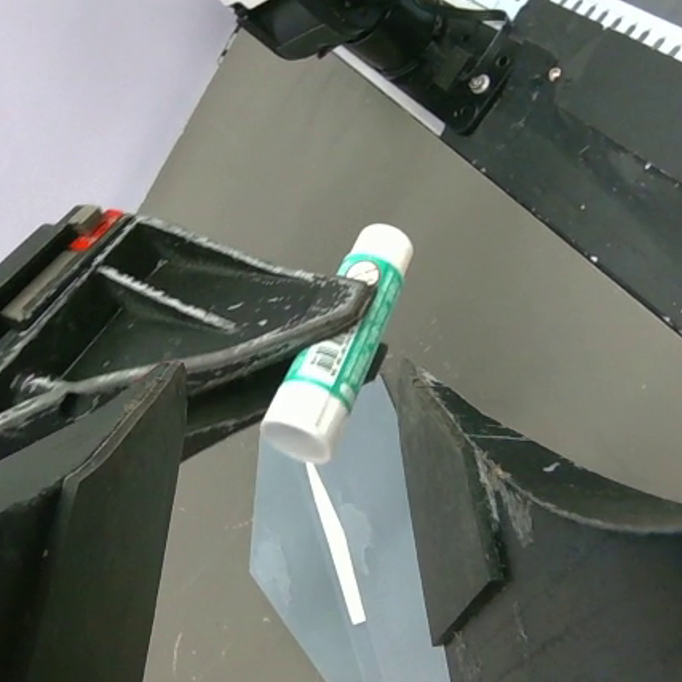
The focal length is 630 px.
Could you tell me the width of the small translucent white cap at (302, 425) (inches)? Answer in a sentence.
The small translucent white cap at (302, 425) has a width of 0.7 inches.
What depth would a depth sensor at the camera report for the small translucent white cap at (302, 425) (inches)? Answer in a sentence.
In this image, the depth of the small translucent white cap at (302, 425) is roughly 5.9 inches.
